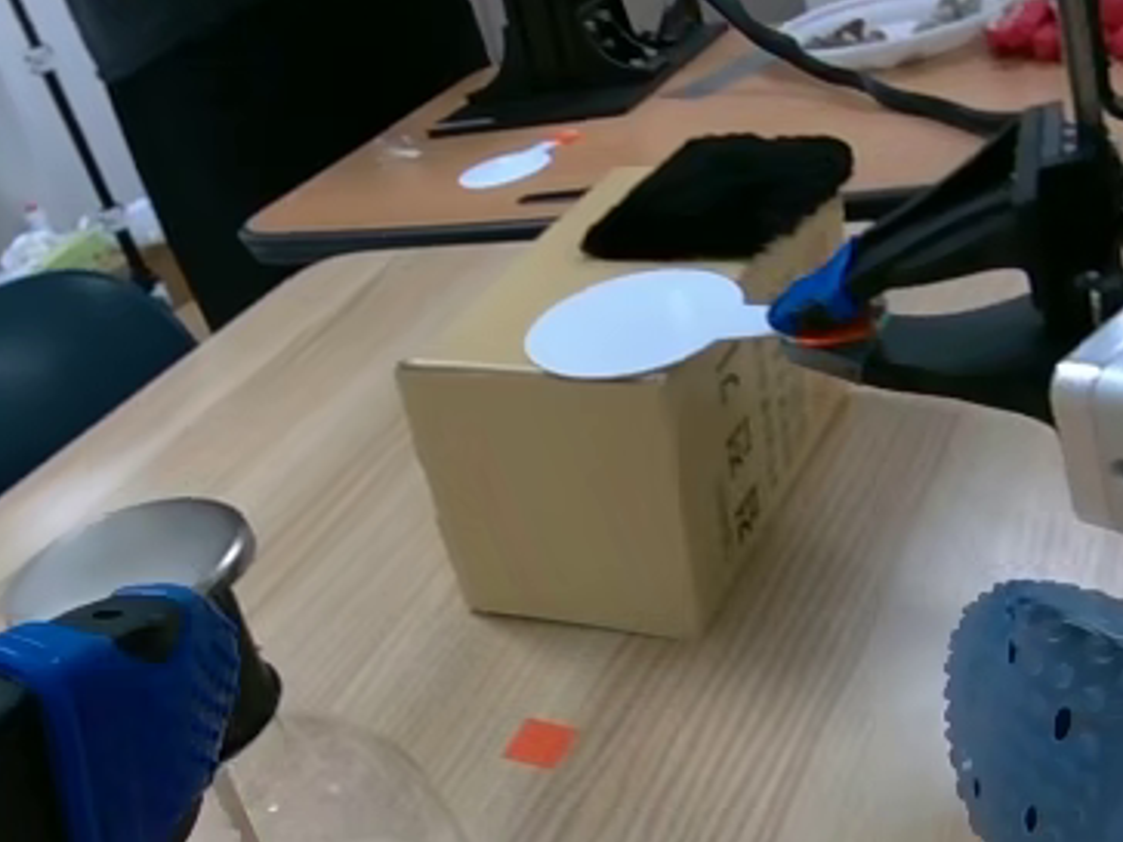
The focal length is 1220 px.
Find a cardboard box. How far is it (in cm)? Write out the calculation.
Pixel: (600, 504)
Endpoints: (477, 304), (733, 576)
Size in pixels = √((733 - 477)² + (576 - 304)²) = 374 px
Physical size ≈ 12.9 cm
Depth = focal length × physical size / size in pixels = 1220 × 12.9 / 374 = 42.1 cm
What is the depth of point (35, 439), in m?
0.695
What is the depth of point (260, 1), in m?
1.141
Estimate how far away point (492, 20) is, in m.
1.307
